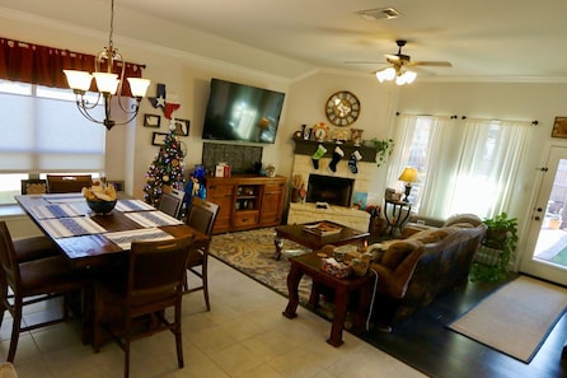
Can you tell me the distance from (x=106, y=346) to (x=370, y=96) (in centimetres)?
547

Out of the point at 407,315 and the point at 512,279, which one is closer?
the point at 407,315

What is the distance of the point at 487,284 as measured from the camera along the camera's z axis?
15.6 ft

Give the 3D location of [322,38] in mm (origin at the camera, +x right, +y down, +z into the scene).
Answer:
(452, -1767, 4353)

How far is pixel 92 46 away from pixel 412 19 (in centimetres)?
349

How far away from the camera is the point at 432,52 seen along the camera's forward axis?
14.7 feet

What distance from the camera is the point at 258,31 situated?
4265 millimetres

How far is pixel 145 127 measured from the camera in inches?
190

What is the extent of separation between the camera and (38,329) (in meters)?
2.60

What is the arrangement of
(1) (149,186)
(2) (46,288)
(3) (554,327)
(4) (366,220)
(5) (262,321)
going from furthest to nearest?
(4) (366,220) → (1) (149,186) → (3) (554,327) → (5) (262,321) → (2) (46,288)

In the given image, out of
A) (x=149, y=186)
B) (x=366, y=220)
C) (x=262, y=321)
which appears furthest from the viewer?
(x=366, y=220)

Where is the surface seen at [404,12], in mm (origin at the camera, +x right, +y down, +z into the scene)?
(1028, -1500, 3161)

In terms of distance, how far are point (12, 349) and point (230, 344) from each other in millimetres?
1476

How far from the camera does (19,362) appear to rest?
2397mm

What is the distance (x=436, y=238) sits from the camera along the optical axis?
11.7 ft

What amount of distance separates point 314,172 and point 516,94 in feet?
10.6

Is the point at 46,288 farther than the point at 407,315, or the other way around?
the point at 407,315

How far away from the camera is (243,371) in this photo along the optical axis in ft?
8.45

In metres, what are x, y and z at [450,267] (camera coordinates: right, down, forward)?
(1.78, 0.84, 3.91)

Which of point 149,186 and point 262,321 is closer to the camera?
point 262,321

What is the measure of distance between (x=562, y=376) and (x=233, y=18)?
442 centimetres

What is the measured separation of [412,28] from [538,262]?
12.9 ft

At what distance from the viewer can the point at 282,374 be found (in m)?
2.59
